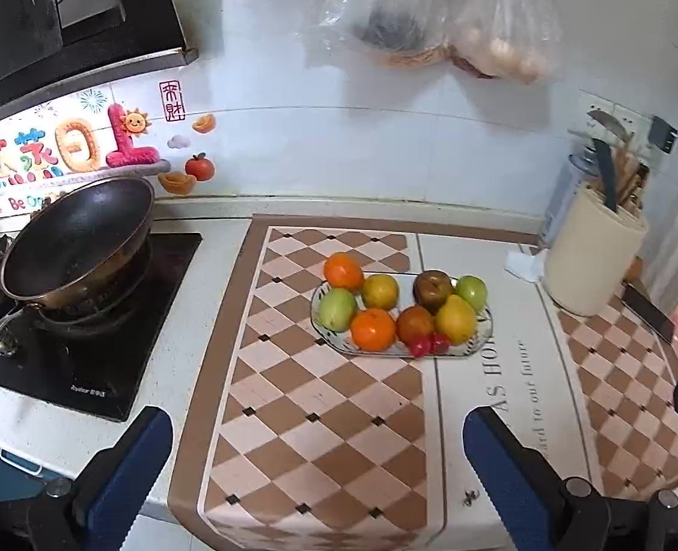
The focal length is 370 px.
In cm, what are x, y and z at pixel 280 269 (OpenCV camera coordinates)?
(-10.1, -1.0, 63.3)

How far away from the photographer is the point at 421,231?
725mm

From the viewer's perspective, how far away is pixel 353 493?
37.3 centimetres

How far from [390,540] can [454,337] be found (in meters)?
0.286

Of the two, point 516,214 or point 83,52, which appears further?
point 516,214

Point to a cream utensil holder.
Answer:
(592, 254)

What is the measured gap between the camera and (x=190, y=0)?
1.429ft

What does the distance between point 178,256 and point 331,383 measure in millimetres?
386

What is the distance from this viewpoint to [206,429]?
42.1cm

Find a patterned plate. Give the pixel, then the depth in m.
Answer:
(480, 338), 0.514 m

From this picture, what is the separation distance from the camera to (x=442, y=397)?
46.7 centimetres

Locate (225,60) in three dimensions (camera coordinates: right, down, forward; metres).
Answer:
(-0.182, -0.365, 0.522)

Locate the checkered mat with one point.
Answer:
(313, 435)

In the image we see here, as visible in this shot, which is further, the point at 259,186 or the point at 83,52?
the point at 259,186

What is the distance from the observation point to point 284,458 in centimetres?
40.1

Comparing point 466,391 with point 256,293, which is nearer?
point 466,391

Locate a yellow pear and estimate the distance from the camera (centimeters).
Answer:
(456, 318), 48.6 centimeters

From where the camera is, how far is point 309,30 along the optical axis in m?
0.491

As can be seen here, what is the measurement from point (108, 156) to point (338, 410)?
0.676 metres

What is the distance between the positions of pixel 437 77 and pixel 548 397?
532 millimetres

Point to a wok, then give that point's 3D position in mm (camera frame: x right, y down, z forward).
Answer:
(79,246), at (-490, -64, 572)

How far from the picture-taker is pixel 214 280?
2.009 feet
